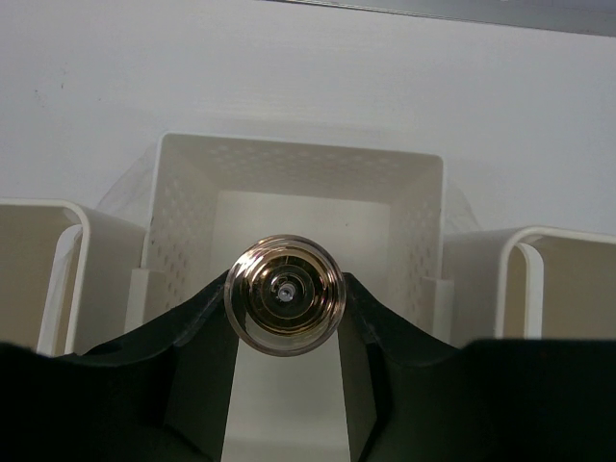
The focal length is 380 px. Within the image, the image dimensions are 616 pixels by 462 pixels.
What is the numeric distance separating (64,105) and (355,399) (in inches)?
10.94

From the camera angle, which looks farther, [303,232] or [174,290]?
[303,232]

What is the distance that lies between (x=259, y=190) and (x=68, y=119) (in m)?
0.146

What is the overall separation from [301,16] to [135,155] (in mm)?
155

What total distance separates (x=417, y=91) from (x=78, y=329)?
24.7cm

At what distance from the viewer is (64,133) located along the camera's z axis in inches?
10.21

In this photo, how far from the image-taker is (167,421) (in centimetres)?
7.1

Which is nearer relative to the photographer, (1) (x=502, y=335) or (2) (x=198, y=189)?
(1) (x=502, y=335)

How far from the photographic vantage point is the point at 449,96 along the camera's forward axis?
26.2 centimetres

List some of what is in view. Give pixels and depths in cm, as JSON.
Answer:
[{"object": "white-and-beige box", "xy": [297, 160], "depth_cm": 17.9}, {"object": "amber bottle", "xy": [283, 306], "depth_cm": 12.3}]

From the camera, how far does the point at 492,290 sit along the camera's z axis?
10.9 centimetres

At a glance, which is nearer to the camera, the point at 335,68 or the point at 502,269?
the point at 502,269

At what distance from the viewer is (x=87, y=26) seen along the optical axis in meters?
0.269

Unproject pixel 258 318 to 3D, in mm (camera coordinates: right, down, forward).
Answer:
(-15, 26, 122)

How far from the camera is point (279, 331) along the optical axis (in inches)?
4.83

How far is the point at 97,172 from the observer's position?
256 millimetres

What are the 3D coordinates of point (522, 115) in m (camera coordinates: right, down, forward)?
(0.152, -0.084, 0.260)

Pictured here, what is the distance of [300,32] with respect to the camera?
0.268 m
